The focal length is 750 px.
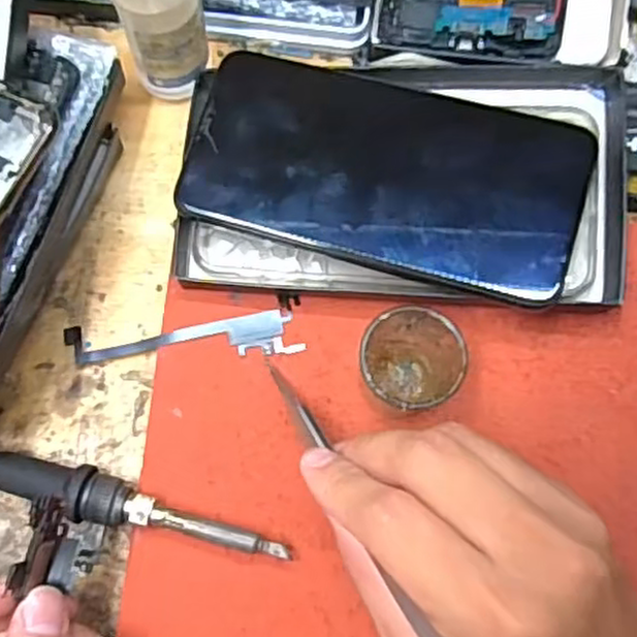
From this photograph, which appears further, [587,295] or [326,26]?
[326,26]

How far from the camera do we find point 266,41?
35.0cm

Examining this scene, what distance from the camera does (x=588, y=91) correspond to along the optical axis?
12.97 inches

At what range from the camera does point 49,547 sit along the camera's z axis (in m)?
0.251

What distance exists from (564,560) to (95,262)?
219 millimetres

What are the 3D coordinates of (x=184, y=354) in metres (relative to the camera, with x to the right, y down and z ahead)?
(-0.058, 0.016, 0.309)

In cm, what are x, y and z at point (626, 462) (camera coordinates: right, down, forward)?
(11.8, 5.7, 30.8)

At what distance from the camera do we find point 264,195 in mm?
301

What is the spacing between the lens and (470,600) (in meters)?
0.211

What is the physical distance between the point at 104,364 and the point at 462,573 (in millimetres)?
172

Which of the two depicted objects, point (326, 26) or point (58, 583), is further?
point (326, 26)

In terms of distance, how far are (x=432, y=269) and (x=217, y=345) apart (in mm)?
91

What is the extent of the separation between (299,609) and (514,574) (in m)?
0.101

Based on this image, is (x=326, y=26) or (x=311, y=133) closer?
(x=311, y=133)

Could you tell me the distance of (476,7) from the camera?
0.328m

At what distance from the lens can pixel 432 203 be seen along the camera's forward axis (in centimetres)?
30.1

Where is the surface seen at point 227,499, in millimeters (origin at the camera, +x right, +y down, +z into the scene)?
(-38, 73, 296)

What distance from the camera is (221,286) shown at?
0.317 m

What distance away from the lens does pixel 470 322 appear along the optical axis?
0.321 meters

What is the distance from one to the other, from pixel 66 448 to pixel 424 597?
16.3cm

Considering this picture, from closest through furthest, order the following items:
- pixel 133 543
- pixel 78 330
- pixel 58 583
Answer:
pixel 58 583 → pixel 133 543 → pixel 78 330

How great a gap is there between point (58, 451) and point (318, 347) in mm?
118

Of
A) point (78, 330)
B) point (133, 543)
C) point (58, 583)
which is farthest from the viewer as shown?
point (78, 330)
